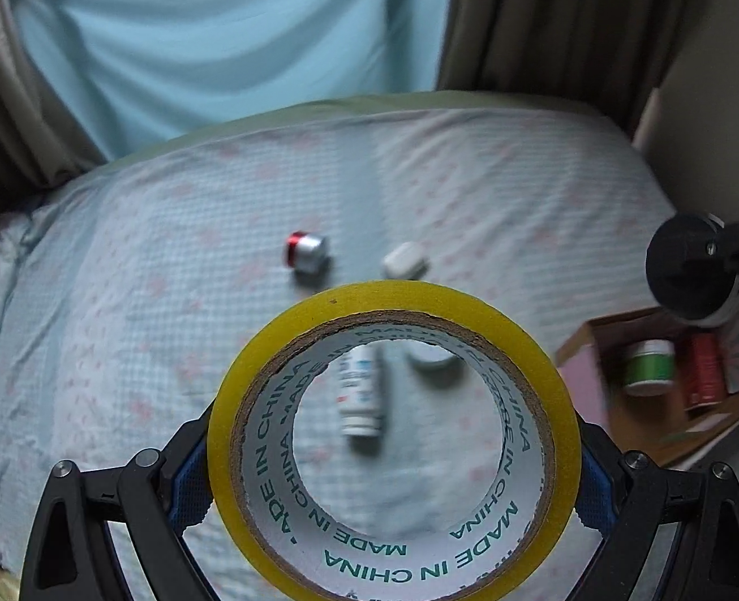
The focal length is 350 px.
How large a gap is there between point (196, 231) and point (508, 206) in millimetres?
504

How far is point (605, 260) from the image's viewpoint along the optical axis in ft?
1.422

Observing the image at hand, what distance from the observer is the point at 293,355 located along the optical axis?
0.085m

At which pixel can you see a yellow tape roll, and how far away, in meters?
(394, 312), 0.081 meters

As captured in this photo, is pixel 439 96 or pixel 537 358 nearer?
pixel 537 358

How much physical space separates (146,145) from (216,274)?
786mm

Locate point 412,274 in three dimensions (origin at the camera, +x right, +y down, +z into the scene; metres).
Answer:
(0.056, -0.034, 0.449)

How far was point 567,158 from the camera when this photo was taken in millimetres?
534

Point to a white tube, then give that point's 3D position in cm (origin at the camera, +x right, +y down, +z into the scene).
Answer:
(360,390), at (-1.0, 9.3, 35.2)

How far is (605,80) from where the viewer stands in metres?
0.601

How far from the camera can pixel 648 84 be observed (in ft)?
1.692

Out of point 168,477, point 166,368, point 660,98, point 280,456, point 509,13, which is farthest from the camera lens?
point 660,98

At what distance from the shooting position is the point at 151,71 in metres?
0.667

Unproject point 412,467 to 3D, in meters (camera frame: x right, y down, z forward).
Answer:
(0.044, 0.183, 0.348)

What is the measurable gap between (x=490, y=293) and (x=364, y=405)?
0.709 feet

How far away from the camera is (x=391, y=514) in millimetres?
323

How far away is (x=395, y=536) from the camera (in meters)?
0.310

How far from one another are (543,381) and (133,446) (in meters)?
0.504

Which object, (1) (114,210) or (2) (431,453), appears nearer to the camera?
(2) (431,453)
